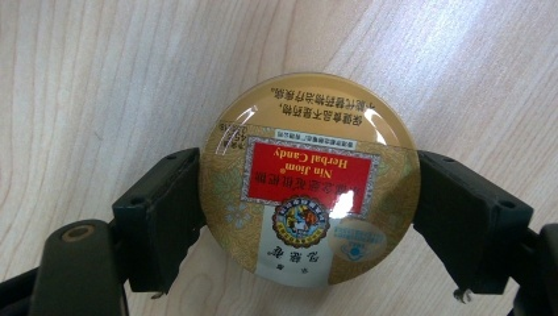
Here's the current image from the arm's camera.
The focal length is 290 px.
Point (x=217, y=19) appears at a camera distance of 10.3 cm.
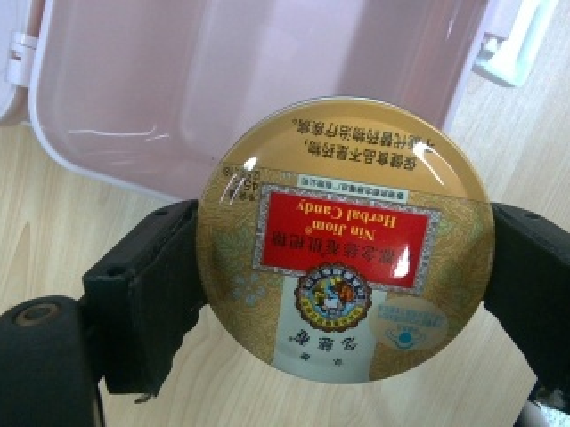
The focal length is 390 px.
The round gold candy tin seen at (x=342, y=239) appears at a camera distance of 8.5 cm.
